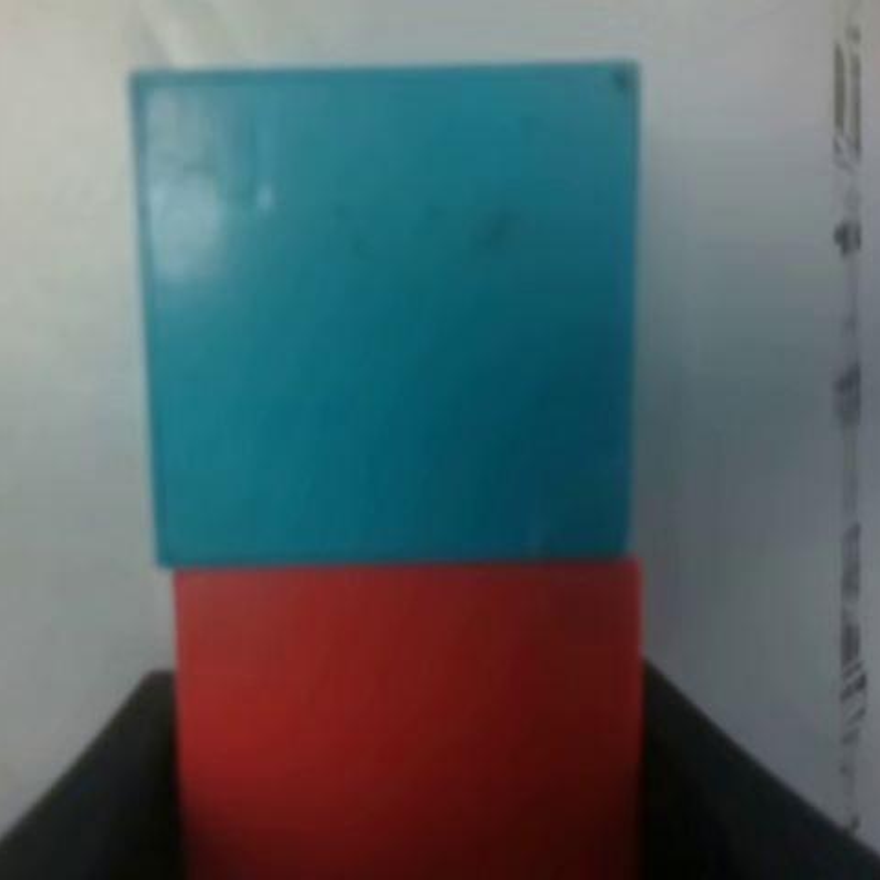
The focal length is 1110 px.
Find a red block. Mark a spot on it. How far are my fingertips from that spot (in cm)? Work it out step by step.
Where the fingertips would meet: at (371, 719), depth ≈ 12.0 cm
Red block: at (409, 717), depth ≈ 10.2 cm
Forward = object depth − fingertip depth = 10.2 − 12.0 = -1.8 cm
Right of the fingertips ≈ 0.3 cm
Down from the fingertips ≈ -0.5 cm
Total distance = √(forward² + right² + down²) = √((-1.8)² + 0.3² + (-0.5)²) = 1.9 cm
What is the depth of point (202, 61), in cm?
12.0
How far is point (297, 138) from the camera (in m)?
0.090
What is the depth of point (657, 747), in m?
0.104
